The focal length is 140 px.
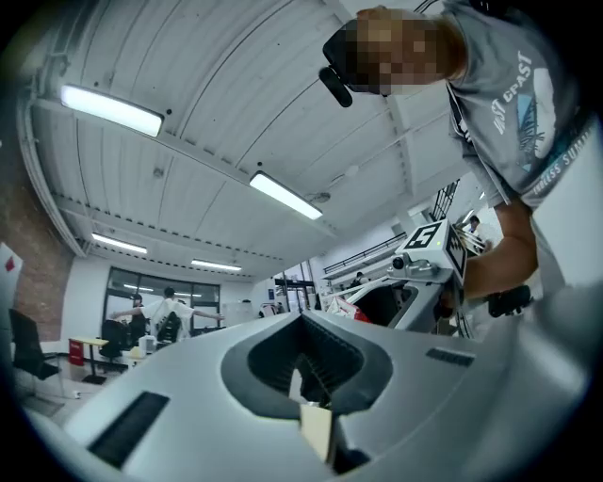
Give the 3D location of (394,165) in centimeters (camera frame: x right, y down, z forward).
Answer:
(157.3, -128.0, 199.2)

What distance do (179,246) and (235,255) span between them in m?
1.320

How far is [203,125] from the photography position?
1.034 meters

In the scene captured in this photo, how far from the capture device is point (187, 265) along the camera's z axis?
370.2 cm

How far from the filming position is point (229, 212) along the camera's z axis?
7.368ft

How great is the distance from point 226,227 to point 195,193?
95.4cm

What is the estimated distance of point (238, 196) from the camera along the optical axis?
6.552 ft

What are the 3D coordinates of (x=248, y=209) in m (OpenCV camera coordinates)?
(-0.896, -0.529, 2.294)

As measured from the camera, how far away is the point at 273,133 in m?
1.325

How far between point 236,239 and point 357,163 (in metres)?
2.806

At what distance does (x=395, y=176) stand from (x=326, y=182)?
1.387 meters

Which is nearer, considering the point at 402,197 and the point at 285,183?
the point at 285,183

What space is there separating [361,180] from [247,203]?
1944mm

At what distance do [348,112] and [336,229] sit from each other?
2638 mm

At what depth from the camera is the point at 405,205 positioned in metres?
2.749

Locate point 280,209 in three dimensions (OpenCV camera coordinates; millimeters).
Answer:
(-373, -556, 2479)

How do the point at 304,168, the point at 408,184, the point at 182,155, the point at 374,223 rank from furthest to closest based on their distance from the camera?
1. the point at 374,223
2. the point at 408,184
3. the point at 304,168
4. the point at 182,155

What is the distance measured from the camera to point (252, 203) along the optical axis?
7.246 ft

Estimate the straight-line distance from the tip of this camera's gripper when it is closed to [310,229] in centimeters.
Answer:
321.4

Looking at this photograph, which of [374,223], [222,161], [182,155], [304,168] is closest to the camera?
[182,155]

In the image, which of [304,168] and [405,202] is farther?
[405,202]

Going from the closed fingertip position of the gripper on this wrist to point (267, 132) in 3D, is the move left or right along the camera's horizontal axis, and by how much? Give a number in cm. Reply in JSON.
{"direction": "left", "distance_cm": 37.7}

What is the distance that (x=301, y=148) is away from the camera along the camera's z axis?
1.550 metres

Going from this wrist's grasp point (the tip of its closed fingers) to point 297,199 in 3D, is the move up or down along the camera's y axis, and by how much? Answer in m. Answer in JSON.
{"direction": "up", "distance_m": 0.595}

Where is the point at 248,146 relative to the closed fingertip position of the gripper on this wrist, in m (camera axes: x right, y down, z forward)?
(-0.609, -1.127, 1.279)

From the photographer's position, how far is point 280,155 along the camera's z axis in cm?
158.8
